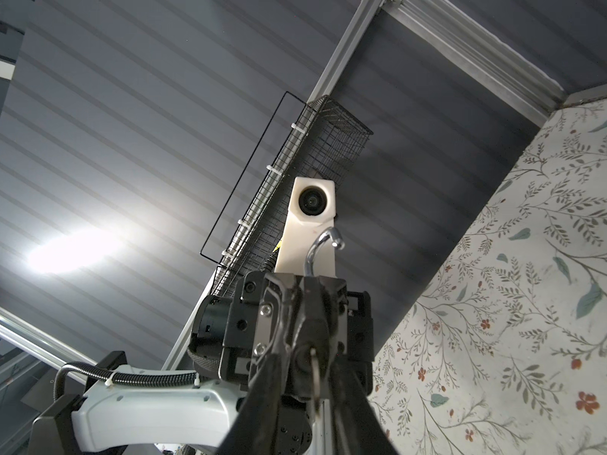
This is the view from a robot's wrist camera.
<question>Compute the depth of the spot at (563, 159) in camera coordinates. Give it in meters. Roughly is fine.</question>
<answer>It's roughly 0.37 m from the lens.</answer>
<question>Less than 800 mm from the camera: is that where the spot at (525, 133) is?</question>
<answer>Yes</answer>
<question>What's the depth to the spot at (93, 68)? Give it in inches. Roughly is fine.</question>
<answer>Around 20 in.</answer>
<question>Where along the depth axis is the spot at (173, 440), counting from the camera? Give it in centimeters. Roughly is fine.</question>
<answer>Roughly 27 cm.</answer>
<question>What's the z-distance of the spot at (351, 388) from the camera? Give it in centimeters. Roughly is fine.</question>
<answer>Somewhere near 7 cm.</answer>
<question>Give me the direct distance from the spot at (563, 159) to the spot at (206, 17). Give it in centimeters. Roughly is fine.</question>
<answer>They're about 64 cm apart.</answer>
